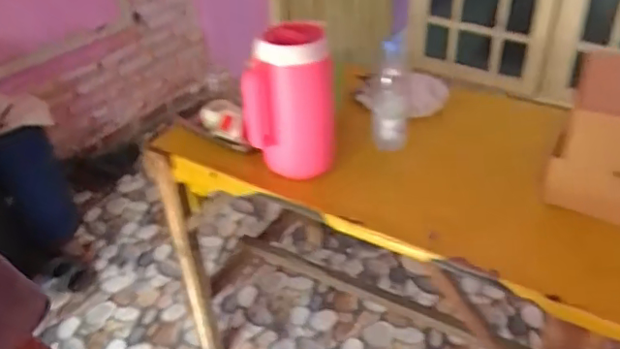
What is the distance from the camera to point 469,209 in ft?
3.67

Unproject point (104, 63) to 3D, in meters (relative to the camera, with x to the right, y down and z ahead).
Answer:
(-0.864, -0.466, 2.321)

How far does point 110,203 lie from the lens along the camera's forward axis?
91.61 inches

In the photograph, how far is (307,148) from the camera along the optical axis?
1.06 m

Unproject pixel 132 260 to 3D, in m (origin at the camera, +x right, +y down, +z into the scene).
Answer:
(-0.658, 0.317, 2.045)

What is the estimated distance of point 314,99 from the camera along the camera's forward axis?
3.342 ft

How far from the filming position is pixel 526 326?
1769 mm

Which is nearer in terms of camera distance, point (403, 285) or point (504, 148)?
point (504, 148)

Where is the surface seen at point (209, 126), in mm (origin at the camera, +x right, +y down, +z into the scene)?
(-215, -103, 1186)

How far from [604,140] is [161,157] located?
86.9 cm

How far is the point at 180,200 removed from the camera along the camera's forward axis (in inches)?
51.35

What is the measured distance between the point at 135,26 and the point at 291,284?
1.31m

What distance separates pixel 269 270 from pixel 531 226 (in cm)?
109.9

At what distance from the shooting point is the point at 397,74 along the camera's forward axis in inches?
44.01

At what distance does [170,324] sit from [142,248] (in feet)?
1.42

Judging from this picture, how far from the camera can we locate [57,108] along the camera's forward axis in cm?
232.0

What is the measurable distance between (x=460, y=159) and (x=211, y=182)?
520mm

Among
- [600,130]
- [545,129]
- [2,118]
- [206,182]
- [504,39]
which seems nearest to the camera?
[600,130]

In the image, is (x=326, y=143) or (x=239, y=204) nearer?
(x=326, y=143)

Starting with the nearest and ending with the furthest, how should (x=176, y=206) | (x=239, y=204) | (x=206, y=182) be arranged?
(x=206, y=182) < (x=176, y=206) < (x=239, y=204)

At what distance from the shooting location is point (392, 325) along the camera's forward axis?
69.99 inches

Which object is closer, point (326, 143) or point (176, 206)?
point (326, 143)

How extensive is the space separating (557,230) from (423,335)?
2.730 feet
